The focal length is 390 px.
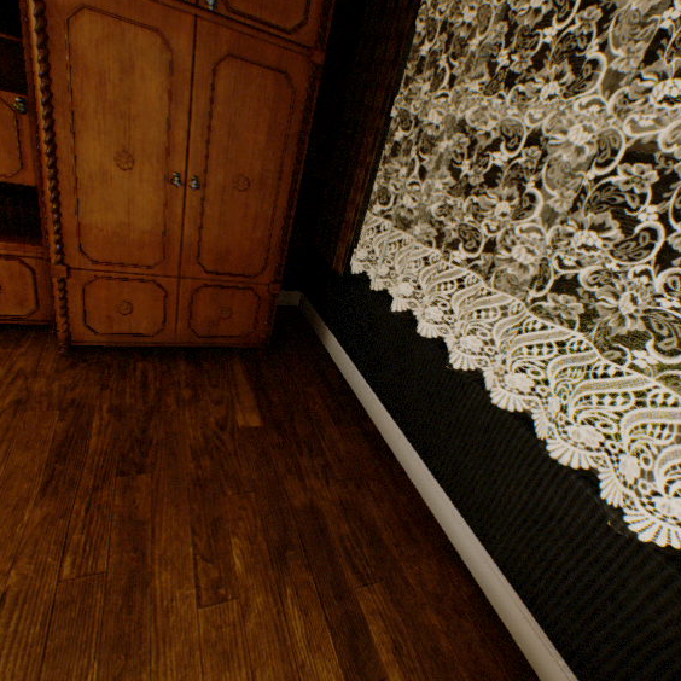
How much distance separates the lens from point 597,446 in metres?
1.52

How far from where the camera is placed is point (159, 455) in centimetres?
200

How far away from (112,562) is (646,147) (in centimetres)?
250

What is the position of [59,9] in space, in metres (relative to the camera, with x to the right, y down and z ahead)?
(-1.26, -1.49, 1.69)

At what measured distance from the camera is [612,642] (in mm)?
1322

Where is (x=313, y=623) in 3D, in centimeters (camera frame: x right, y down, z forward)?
(-11, 109, 151)

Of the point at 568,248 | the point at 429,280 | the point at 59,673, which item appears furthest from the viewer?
the point at 568,248

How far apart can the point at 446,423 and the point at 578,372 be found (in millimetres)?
4527

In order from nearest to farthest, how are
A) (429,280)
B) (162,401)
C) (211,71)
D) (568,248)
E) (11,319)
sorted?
(211,71) → (162,401) → (11,319) → (429,280) → (568,248)

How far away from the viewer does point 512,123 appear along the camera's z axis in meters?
1.82

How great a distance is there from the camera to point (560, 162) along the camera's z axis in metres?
1.60

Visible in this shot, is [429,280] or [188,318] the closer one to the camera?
[188,318]

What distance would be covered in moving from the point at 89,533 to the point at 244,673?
32.3 inches

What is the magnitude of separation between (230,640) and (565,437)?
1479mm

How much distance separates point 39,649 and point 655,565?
1.96m

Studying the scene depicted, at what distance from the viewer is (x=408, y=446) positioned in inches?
91.7

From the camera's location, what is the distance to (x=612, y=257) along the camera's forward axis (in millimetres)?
16554

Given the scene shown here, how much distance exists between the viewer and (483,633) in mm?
1644

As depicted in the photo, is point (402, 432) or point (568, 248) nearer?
point (402, 432)

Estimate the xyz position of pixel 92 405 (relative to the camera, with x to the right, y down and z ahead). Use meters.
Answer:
(-1.40, 0.36, 2.17)

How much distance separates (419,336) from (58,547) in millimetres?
1920

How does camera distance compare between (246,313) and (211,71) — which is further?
(246,313)

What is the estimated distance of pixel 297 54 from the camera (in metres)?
2.12
